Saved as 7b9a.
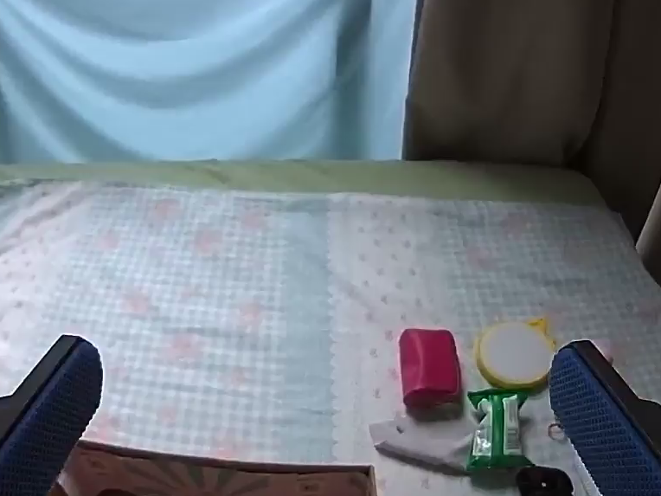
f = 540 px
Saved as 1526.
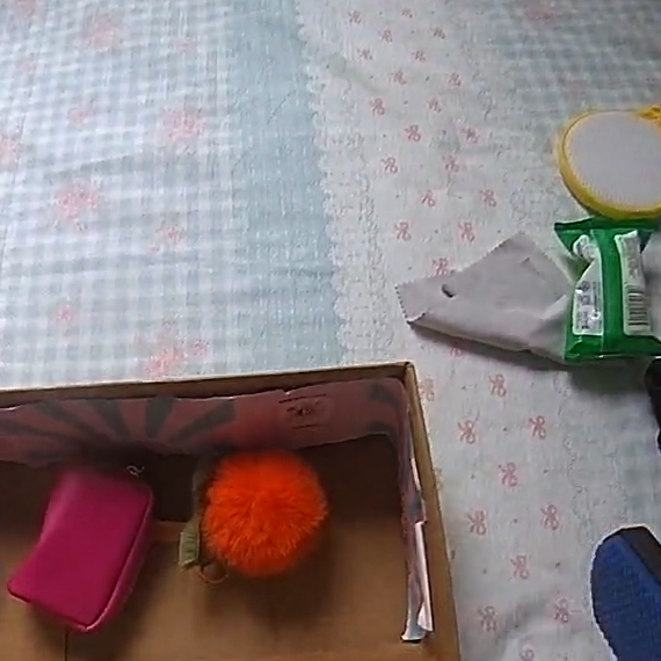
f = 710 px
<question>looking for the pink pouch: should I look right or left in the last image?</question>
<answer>left</answer>
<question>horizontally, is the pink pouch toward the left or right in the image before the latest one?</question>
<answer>right</answer>
